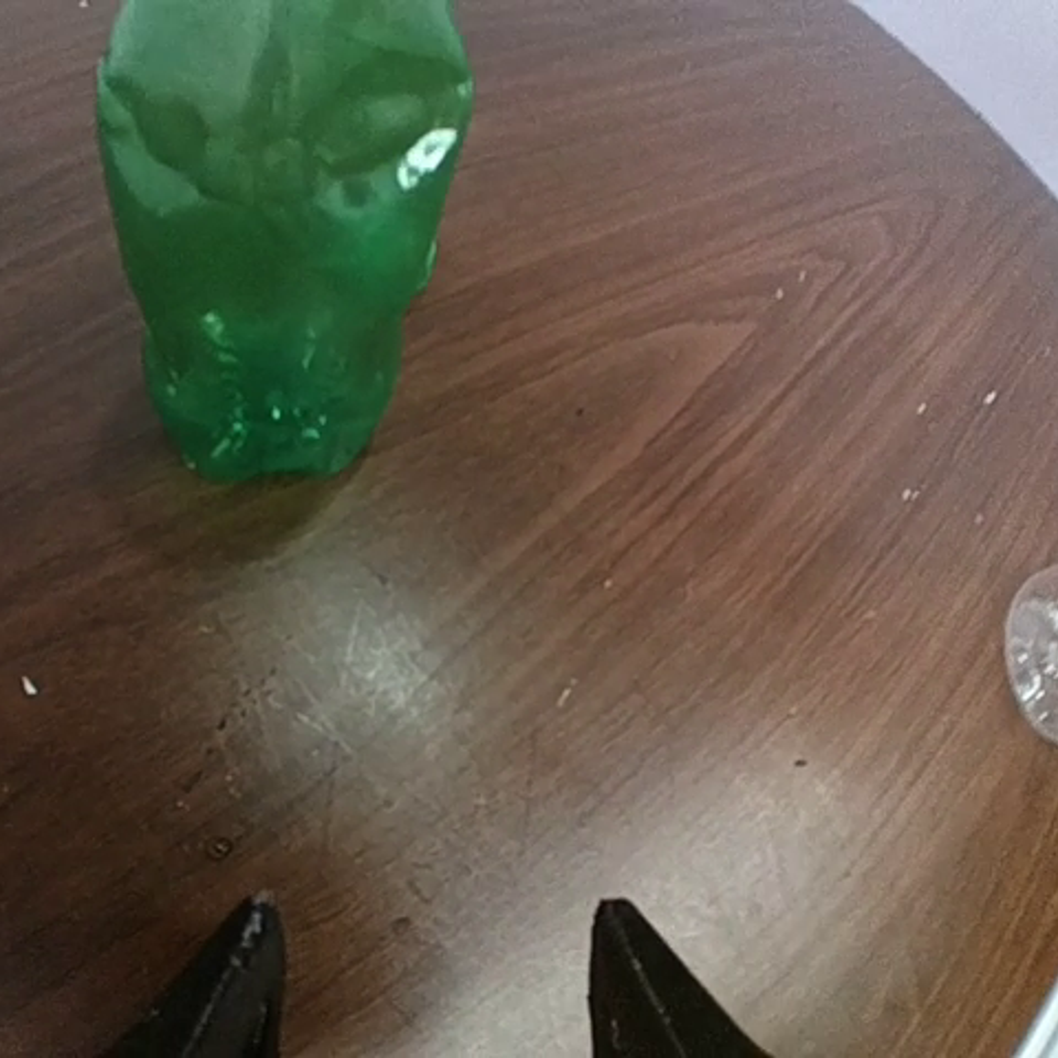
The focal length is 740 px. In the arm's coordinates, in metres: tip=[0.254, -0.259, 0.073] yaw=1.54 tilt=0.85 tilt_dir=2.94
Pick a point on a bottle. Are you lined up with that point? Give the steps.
Bottle: pixel (281, 137)
Spot straight below the gripper: (380, 905)
Error right in the image ≈ -0.030 m
Error up in the image ≈ 0.096 m
Image right, in the arm's axes = (cos(yaw), sin(yaw)) = (cos(1.54), sin(1.54)) = (0.031, 1.000)
Image up, in the arm's axes = (-sin(yaw), cos(yaw)) = (-1.000, 0.031)
Move = error right × image right + error up × image up = -0.030 × (0.031, 1.000) + 0.096 × (-1.000, 0.031) = (-0.097, -0.027) m
Goal = tip + move = (0.254, -0.259) + (-0.097, -0.027) = (0.157, -0.286) m
Distance to move = √((-0.097)² + (-0.027)²) = 0.101 m
Lined up (within 0.02 m)? 0.101 ≥ 0.02, so no
